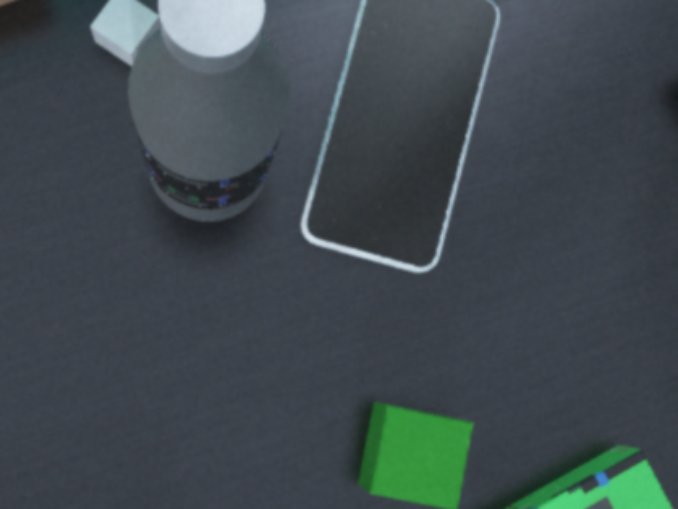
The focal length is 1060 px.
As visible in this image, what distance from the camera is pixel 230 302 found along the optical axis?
1.711 ft

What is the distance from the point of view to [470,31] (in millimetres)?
544

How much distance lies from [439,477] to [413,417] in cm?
3.0

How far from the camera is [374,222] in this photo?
0.527 m

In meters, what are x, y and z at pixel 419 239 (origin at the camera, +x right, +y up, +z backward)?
(0.040, 0.007, -0.529)

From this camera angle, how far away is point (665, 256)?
21.76 inches

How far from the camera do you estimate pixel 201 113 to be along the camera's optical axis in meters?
0.355

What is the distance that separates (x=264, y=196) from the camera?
20.85 inches

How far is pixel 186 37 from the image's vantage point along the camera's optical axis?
298 mm

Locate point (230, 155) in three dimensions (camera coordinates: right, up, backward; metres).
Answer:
(-0.039, 0.036, -0.382)

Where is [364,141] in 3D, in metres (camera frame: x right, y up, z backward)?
(0.013, 0.057, -0.531)

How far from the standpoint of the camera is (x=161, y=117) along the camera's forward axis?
0.368 meters

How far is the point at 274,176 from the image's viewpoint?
0.531 metres
